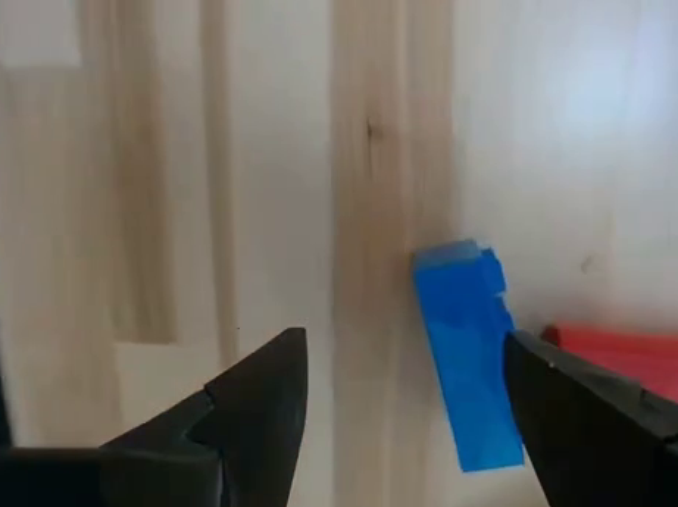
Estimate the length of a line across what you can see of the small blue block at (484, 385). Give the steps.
Real span ≈ 6.9 cm
Edge pixels: (450, 245), (505, 466)
Span in the image = √((505 - 450)² + (466 - 245)²) = 228 px
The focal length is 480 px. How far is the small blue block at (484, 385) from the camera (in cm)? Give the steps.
Distance from the camera = focal length × real span / span in the image = 480 × 6.9 / 228 = 14.5 cm
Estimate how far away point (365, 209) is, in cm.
16.4
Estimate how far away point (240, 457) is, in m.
0.065
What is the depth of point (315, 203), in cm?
16.7
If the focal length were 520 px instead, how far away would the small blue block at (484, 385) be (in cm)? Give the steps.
Distance from the camera = focal length × real span / span in the image = 520 × 6.9 / 228 = 15.7 cm
